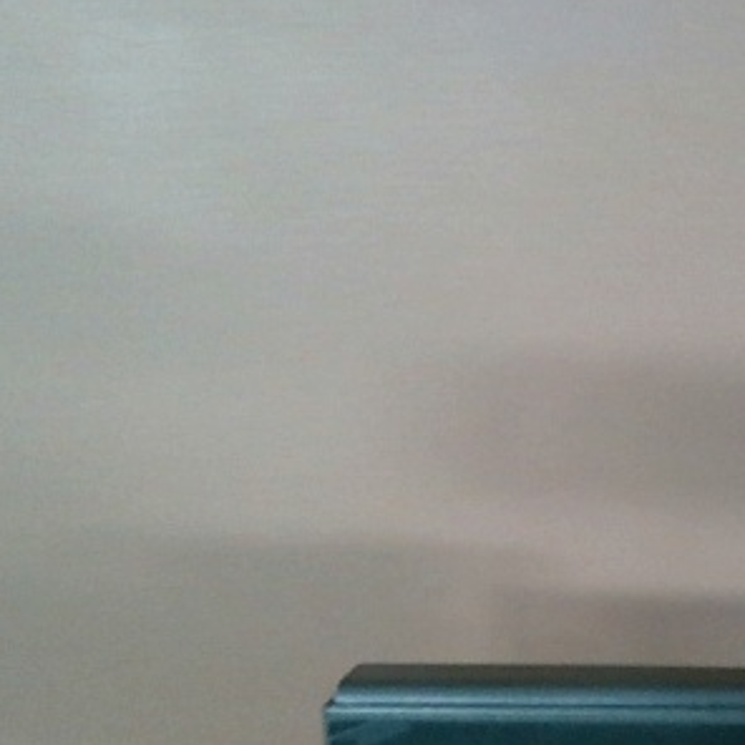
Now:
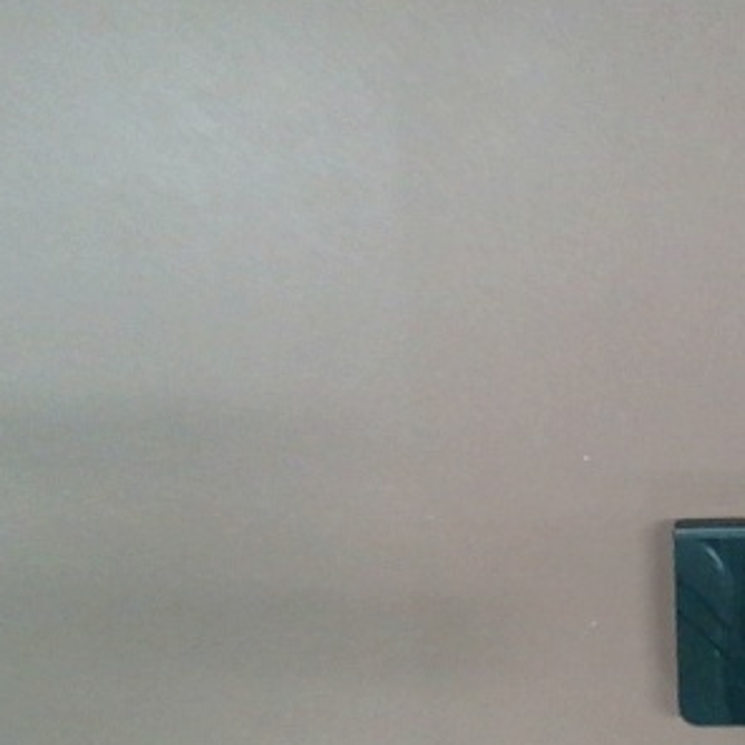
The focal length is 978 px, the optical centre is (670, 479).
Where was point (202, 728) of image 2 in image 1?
out of view
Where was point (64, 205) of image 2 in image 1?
[425, 366]
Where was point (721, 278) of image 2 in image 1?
out of view
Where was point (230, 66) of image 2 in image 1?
out of view
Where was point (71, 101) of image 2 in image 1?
[488, 195]
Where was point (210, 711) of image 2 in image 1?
out of view
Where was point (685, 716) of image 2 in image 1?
out of view
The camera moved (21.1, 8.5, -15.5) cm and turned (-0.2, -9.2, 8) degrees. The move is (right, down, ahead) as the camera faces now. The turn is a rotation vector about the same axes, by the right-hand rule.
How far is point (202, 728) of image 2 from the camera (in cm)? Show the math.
Same point in image 1: out of view, so can't triangulate
Depth ≈ 41.9 cm
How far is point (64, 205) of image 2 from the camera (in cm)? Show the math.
Same point in image 1: (425, 366)
Lens distortion: too large to triangulate
Depth ≈ 36.9 cm
